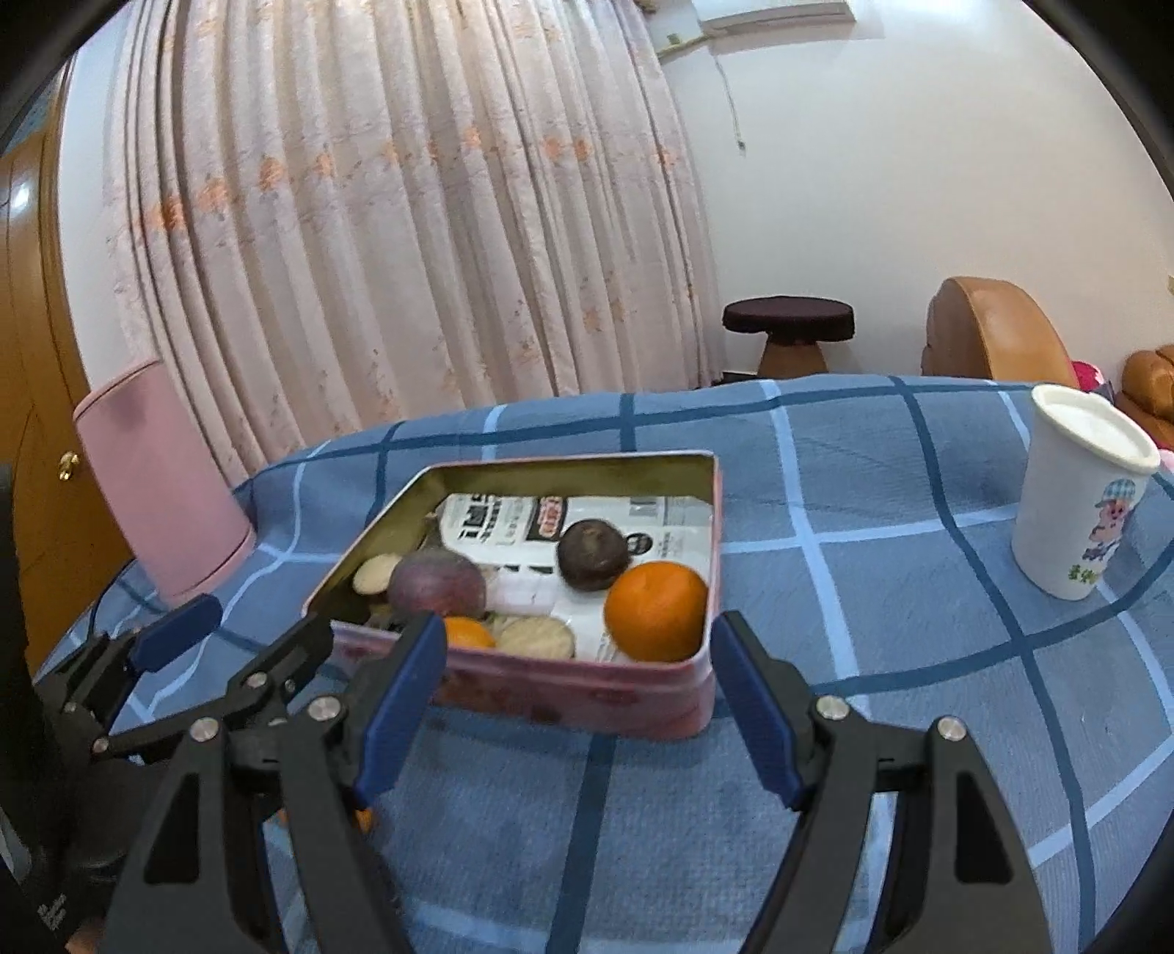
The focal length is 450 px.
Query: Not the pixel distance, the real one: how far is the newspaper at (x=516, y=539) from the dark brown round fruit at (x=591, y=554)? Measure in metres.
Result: About 0.073 m
